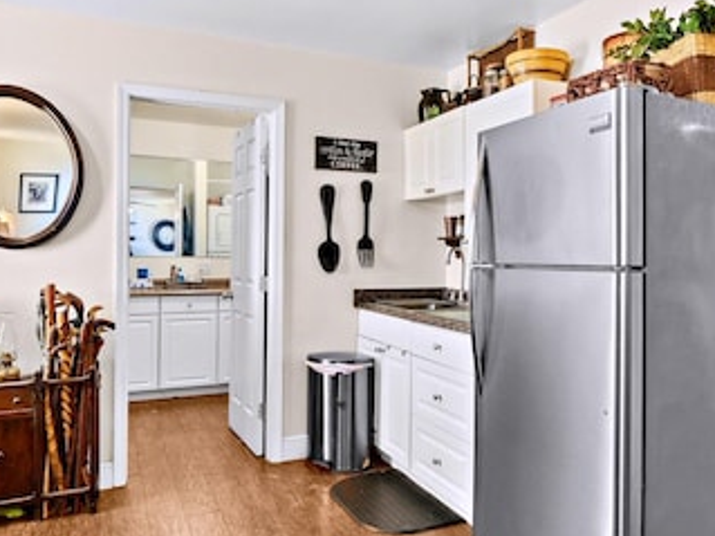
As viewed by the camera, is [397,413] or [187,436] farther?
[187,436]

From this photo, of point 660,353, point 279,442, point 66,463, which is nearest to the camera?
point 660,353

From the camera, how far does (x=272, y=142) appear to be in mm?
4041

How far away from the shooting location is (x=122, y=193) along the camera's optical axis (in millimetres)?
3673

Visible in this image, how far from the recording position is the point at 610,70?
206 centimetres

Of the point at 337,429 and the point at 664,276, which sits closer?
the point at 664,276

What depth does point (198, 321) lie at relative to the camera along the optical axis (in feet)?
19.0

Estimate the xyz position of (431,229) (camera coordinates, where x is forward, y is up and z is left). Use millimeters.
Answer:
(4364, 252, -502)

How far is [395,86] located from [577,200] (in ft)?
8.61

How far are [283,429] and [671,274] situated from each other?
2.80 m

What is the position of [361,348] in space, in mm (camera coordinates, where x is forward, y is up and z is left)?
(4188, -503, -44)

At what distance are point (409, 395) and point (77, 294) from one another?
5.90 feet

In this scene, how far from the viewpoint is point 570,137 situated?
189 centimetres

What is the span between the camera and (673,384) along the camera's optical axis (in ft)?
5.83

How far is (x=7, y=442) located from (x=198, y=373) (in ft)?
8.52

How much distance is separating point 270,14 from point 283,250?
1.32 metres

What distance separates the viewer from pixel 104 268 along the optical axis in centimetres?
368

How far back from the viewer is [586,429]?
1829 mm

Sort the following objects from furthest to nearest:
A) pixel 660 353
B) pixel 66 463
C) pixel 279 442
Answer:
pixel 279 442 → pixel 66 463 → pixel 660 353

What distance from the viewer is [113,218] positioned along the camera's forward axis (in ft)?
12.1

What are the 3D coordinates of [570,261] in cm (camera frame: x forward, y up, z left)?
(190, 2, -63)

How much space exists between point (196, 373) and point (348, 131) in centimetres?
270

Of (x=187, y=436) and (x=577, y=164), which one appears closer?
(x=577, y=164)
